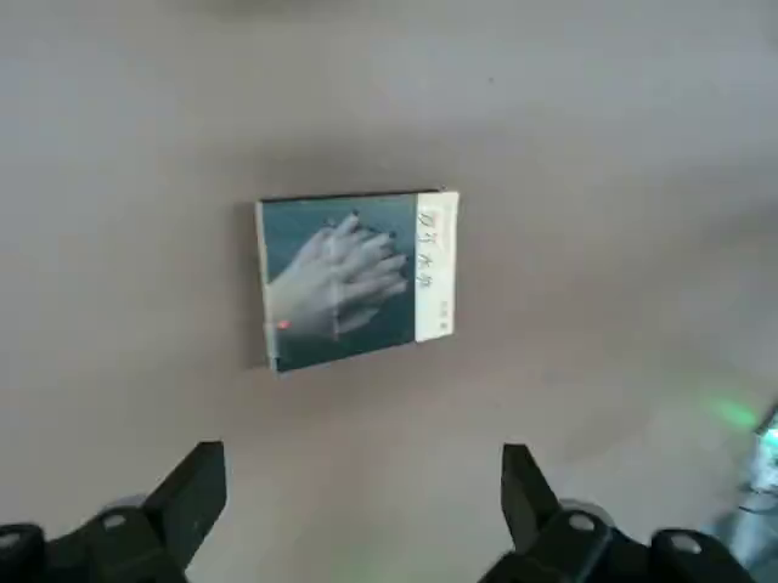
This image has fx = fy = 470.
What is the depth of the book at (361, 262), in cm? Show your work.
Actual size ≈ 16.3 cm
Edges: (356, 194), (368, 351)
Size in the image = √((368 - 356)² + (351 - 194)²) = 157 px
Distance from the camera = focal length × actual size / size in the image = 470 × 16.3 / 157 = 48.8 cm
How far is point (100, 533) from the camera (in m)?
0.093
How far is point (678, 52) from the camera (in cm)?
58.2
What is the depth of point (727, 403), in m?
0.896
